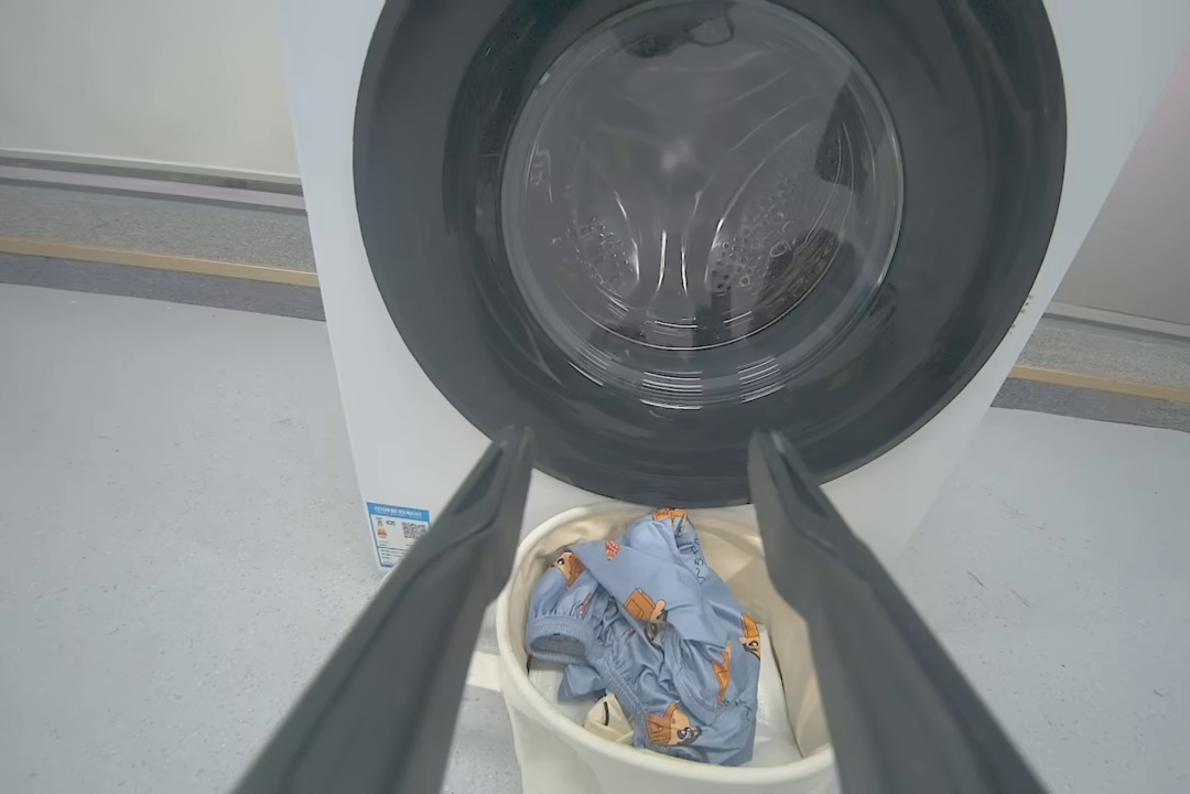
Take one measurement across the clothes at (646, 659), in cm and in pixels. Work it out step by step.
Physical span ≈ 16.1 cm
Edges: (588, 695), (738, 603)
Span in pixels = sqrt((738 - 588)^2 + (695 - 603)^2) = 176 px
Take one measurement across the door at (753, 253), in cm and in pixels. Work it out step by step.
Physical span ≈ 49.3 cm
Edges: (367, 253), (1044, 253)
Span in pixels = 1044 - 367 = 677 px
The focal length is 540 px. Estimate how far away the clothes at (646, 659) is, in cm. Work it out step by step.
Distance = focal length * physical span / span in pixels = 540 * 16.1 / 176 = 49.4 cm
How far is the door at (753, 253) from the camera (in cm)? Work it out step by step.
Distance = focal length * physical span / span in pixels = 540 * 49.3 / 677 = 39.3 cm
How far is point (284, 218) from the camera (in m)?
1.31
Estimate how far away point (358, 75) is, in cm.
35.9
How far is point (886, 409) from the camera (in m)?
0.46
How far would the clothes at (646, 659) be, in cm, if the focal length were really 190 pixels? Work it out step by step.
Distance = focal length * physical span / span in pixels = 190 * 16.1 / 176 = 17.4 cm
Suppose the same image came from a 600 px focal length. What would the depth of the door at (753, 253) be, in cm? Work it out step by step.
Distance = focal length * physical span / span in pixels = 600 * 49.3 / 677 = 43.7 cm
